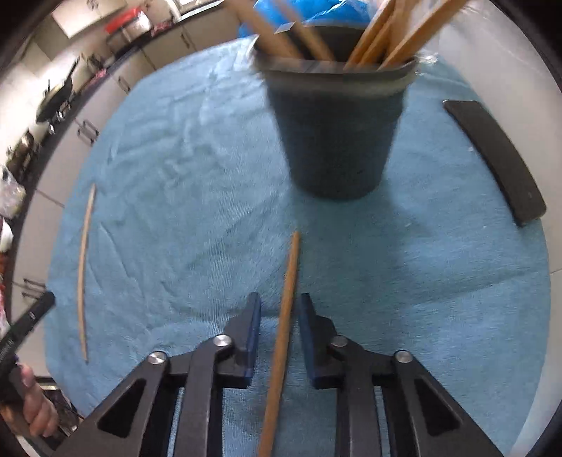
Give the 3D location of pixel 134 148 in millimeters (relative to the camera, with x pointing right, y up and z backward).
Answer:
(-203, 135, -237)

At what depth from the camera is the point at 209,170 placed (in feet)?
0.605

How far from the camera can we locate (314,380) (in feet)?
0.220

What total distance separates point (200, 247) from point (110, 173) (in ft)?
0.736

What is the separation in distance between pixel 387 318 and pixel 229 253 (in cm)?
11.7

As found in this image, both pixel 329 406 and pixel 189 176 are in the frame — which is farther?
pixel 189 176

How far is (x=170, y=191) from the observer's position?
18.8 cm

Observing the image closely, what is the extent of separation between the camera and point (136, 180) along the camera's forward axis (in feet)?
0.689

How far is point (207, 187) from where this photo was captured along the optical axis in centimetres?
17.8

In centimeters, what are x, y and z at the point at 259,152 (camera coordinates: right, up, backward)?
(-1.5, 8.1, -17.9)

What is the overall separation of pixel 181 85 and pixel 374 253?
0.392 metres

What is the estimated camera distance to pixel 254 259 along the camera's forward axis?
14.9 cm

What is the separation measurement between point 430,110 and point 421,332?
22.4 cm

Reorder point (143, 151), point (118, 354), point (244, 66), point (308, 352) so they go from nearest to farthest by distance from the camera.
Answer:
point (308, 352) → point (118, 354) → point (143, 151) → point (244, 66)

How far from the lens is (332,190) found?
0.134 metres

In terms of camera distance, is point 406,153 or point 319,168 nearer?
point 319,168

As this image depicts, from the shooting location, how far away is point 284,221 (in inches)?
6.01

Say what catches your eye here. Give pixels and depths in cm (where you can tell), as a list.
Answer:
- dark utensil cup [334, 134]: 8.7 cm
- flat black block [499, 158]
